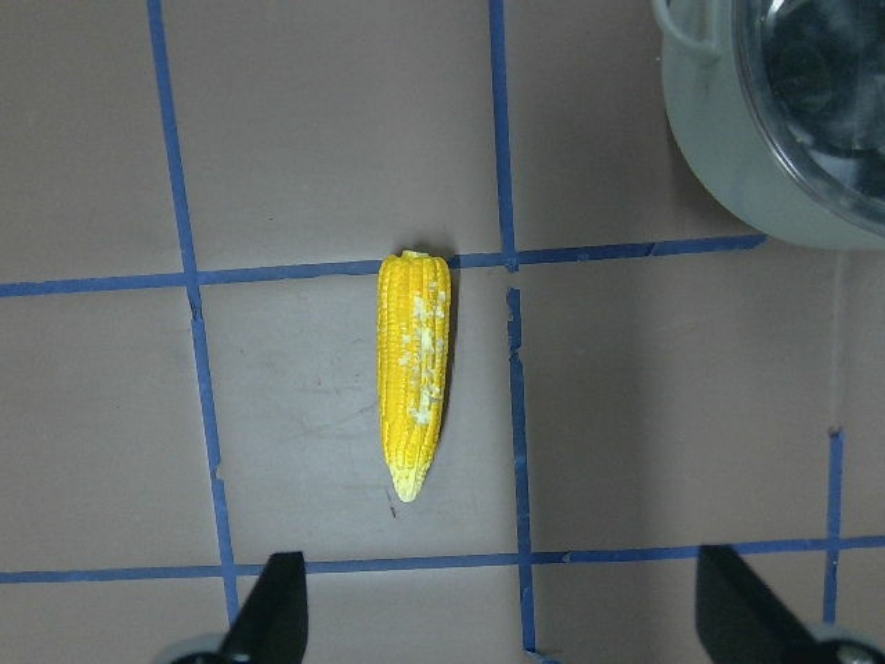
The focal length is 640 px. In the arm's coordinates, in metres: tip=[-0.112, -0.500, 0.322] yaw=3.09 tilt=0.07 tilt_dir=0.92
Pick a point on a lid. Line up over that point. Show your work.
Lid: pixel (809, 54)
Going straight down, the gripper lands at: (480, 340)
Gap right in the picture ≈ 0.205 m
Gap up in the picture ≈ 0.190 m
Picture right, in the arm's axes = (cos(yaw), sin(yaw)) = (cos(3.09), sin(3.09)) = (-0.999, 0.052)
Picture up, in the arm's axes = (-sin(yaw), cos(yaw)) = (-0.052, -0.999)
Move = gap right × picture right + gap up × picture up = 0.205 × (-0.999, 0.052) + 0.190 × (-0.052, -0.999) = (-0.215, -0.179) m
New position = tip + move = (-0.112, -0.500) + (-0.215, -0.179) = (-0.327, -0.679) m
Length of the move = √((-0.215)² + (-0.179)²) = 0.280 m
Lined up before moving (within 0.02 m)? 0.280 ≥ 0.02, so no
